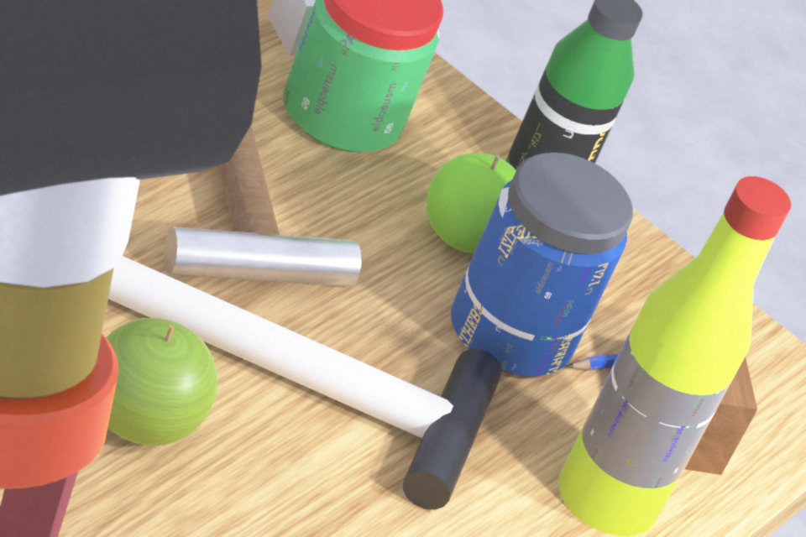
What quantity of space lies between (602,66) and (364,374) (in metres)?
0.26

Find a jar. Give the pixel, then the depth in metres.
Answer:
[542,263], 1.580 metres

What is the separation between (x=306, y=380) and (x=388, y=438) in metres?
0.06

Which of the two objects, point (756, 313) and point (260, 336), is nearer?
point (260, 336)

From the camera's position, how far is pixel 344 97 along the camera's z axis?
5.611 feet

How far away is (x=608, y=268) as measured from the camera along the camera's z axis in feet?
5.23

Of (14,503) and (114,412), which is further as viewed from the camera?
(114,412)

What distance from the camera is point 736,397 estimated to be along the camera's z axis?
5.250ft

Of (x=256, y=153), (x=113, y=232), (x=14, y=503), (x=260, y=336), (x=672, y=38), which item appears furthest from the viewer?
(x=672, y=38)

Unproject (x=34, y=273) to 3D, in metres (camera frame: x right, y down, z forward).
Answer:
(-0.120, 0.002, 0.924)

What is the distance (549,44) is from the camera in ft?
9.93

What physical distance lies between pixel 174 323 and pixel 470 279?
0.669ft

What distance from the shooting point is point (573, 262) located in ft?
5.18

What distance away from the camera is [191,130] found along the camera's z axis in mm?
908

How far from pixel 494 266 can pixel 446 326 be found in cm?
6.9

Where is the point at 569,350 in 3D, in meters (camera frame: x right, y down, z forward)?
(0.096, 0.047, 1.639)

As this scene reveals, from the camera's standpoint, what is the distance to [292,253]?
5.327 ft

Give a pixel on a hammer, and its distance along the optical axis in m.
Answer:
[334, 375], 1.566 m

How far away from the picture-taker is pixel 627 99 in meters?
3.00
